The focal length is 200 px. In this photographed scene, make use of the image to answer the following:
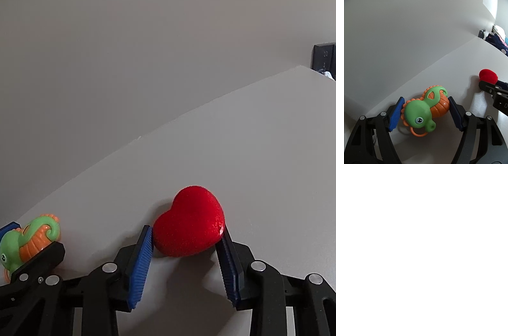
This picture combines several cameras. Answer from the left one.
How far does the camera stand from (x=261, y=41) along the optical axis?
20.1cm

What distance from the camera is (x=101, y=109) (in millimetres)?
178

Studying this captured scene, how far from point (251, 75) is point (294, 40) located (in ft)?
0.385

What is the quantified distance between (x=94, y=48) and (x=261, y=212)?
187mm

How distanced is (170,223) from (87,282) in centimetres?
6.0

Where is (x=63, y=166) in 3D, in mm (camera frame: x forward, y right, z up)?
(193, -113, 2)

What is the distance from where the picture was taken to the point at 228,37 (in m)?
0.182

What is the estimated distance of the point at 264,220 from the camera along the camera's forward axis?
124 mm

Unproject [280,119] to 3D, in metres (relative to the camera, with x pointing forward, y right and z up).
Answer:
(0.184, 0.119, 0.055)

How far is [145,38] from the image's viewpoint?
15.1 centimetres

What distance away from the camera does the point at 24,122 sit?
142mm

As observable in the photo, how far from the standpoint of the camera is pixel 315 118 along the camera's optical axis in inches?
6.74

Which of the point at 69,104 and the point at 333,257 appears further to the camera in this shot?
the point at 69,104

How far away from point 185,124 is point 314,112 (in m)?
0.156

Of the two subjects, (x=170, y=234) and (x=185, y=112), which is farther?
(x=185, y=112)

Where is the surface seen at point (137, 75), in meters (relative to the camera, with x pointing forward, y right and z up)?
(0.173, -0.031, 0.088)

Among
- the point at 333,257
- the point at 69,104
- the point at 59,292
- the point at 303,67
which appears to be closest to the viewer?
the point at 59,292

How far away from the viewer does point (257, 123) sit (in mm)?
187

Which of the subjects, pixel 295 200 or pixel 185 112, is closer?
pixel 295 200

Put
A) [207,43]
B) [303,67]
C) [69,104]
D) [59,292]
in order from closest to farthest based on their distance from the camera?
[59,292] < [69,104] < [207,43] < [303,67]

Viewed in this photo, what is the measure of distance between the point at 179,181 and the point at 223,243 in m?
0.080

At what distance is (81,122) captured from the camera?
0.575 ft

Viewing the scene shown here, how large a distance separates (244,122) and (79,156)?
0.177 meters
